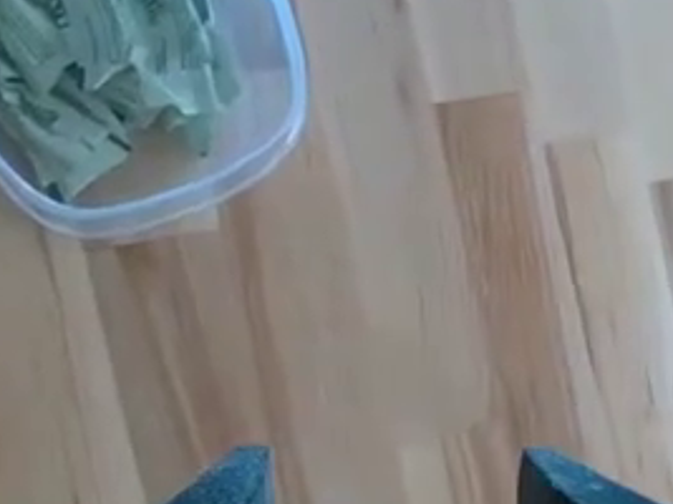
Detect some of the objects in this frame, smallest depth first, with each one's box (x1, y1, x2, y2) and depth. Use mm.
pale green paper packet: [50, 73, 129, 146]; 232 mm
pale green paper packet: [93, 68, 164, 134]; 241 mm

